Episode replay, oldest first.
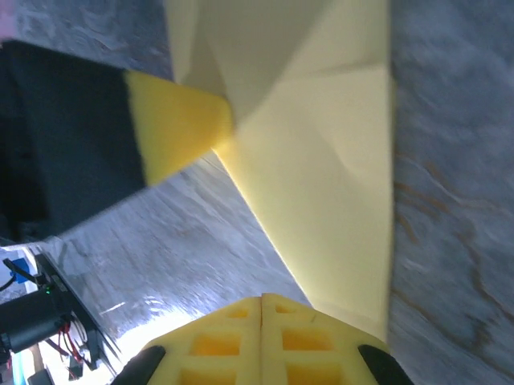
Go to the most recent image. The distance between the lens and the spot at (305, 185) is 104 mm.
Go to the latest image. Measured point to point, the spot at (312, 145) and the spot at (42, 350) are 839 mm apart.
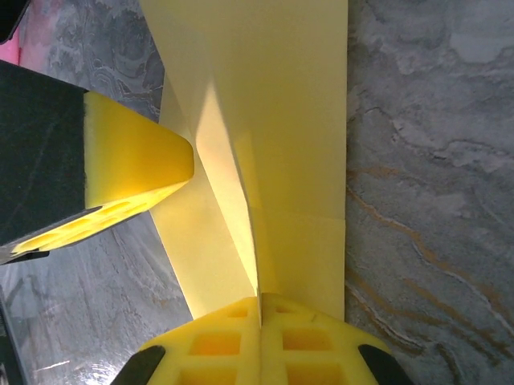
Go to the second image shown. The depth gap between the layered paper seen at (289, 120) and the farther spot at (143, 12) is 75 mm.
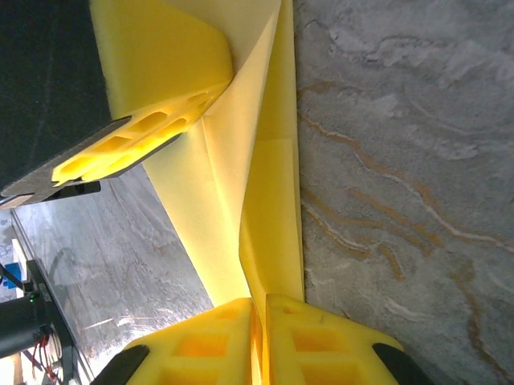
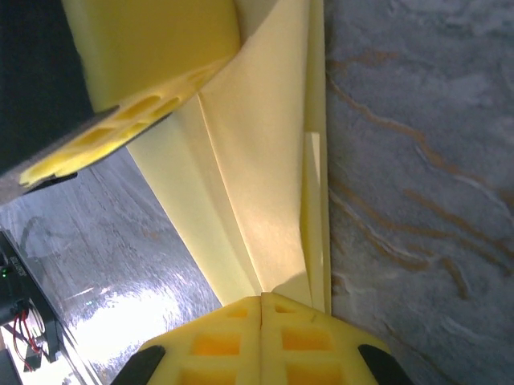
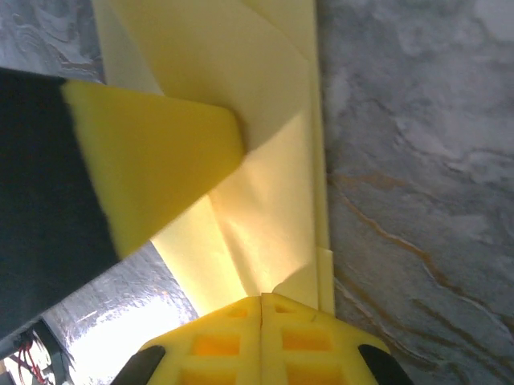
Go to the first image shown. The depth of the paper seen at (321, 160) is 98 mm.
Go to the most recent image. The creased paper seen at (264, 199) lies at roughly 84 mm from the camera.
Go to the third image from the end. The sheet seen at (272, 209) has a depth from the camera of 94 mm.
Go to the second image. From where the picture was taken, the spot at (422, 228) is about 72 mm away.
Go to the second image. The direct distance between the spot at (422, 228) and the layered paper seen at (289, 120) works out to 46 mm.
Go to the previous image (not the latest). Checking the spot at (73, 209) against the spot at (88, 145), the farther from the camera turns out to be the spot at (73, 209).
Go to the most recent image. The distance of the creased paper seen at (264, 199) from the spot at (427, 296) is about 44 mm.
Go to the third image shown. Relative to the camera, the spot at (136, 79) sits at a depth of 76 mm.
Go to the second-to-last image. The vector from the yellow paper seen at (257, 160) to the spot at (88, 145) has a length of 40 mm.
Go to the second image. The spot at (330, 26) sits 87 mm from the camera.
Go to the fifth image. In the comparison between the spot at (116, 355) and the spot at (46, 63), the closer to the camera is the spot at (46, 63).
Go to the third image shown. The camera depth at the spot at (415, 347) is 68 mm.
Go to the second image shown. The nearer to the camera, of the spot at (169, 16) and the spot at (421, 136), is the spot at (421, 136).
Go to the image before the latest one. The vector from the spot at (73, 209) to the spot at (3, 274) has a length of 248 mm.
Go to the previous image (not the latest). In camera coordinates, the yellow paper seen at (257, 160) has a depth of 83 mm.
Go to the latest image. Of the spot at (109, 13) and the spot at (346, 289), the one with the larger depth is the spot at (109, 13).
